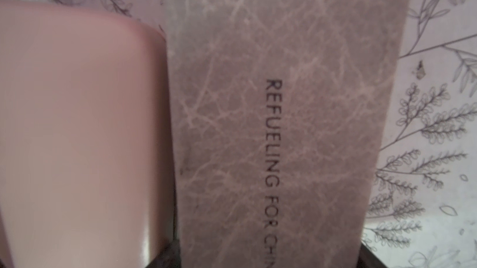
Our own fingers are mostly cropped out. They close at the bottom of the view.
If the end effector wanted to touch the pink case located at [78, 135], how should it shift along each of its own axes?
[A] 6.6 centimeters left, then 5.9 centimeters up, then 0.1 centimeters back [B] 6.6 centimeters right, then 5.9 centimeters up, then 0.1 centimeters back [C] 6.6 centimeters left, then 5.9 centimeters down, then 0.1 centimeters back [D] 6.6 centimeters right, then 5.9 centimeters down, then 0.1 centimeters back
[A] 6.6 centimeters left, then 5.9 centimeters up, then 0.1 centimeters back

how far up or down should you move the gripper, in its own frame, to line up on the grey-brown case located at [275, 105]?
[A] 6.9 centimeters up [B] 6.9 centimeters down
[A] 6.9 centimeters up

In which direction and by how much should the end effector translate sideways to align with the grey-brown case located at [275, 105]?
0.3 centimeters right

